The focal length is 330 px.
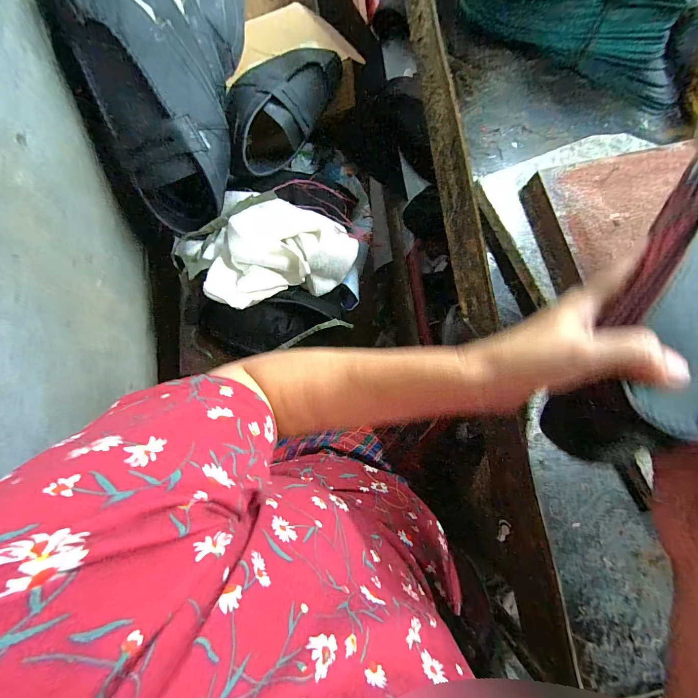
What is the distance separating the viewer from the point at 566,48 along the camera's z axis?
17.36 inches

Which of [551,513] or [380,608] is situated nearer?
[380,608]

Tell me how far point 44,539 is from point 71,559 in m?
0.013

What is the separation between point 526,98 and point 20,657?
636 millimetres

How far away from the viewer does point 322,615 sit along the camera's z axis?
0.174 meters

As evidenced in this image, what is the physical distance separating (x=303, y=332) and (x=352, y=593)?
1.135 ft

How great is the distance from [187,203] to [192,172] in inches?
1.66

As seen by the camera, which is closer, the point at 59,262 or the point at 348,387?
the point at 348,387

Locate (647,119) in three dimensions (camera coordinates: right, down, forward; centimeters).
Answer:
(40.5, -31.0, 46.3)

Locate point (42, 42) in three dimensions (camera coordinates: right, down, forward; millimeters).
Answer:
(-339, -339, 373)

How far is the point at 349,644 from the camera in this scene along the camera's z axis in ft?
0.550

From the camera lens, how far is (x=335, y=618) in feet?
0.576

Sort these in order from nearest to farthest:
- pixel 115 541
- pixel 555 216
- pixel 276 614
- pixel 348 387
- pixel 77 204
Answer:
pixel 115 541 < pixel 276 614 < pixel 348 387 < pixel 555 216 < pixel 77 204

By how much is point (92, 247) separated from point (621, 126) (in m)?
0.716

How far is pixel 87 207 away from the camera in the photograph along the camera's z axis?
0.430 metres

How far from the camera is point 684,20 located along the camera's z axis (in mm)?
452

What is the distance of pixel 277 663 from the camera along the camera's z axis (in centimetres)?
13.6

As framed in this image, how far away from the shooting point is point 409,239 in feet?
3.043

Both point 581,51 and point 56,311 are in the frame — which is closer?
point 56,311

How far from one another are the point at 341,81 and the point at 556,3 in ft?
1.065

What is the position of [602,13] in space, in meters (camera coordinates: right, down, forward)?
(0.306, -0.405, 0.415)

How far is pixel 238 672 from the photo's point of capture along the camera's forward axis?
12.4cm

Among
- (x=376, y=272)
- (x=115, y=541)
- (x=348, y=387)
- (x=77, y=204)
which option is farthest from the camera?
(x=376, y=272)
